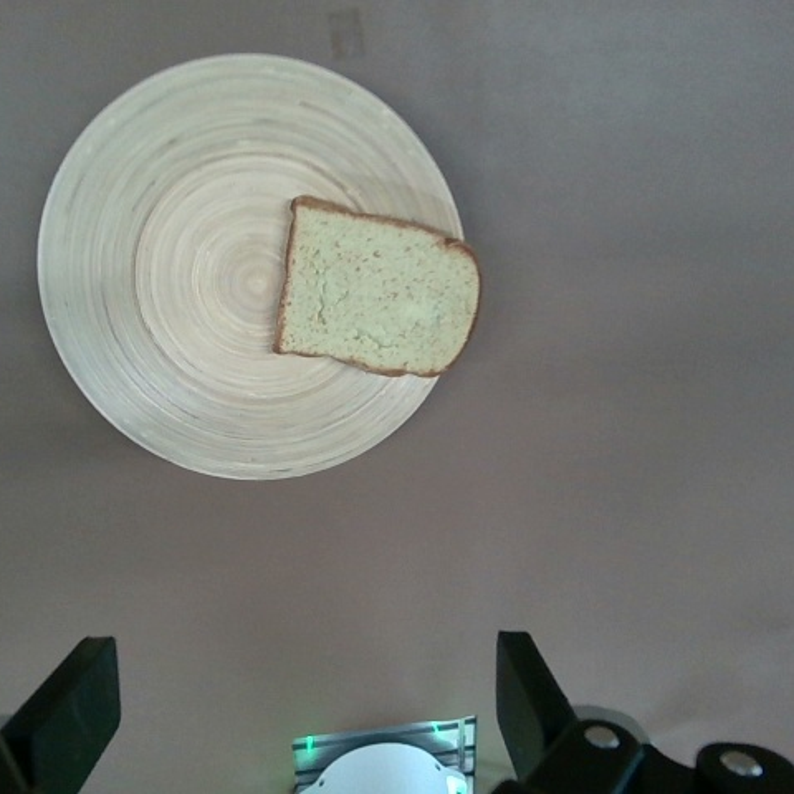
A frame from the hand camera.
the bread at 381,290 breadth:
13.9 cm
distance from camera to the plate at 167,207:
45.8 cm
